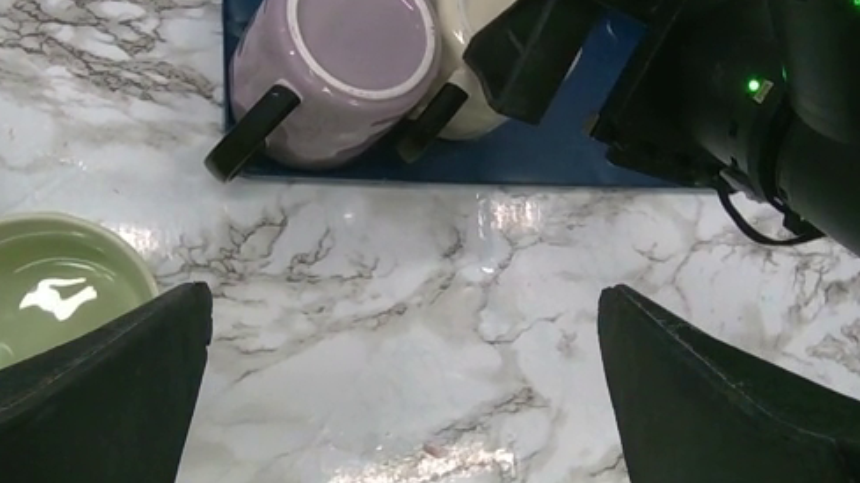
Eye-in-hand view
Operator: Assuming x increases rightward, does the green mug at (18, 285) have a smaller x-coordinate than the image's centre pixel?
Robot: Yes.
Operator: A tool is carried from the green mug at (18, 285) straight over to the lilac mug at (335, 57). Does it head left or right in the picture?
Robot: Right.
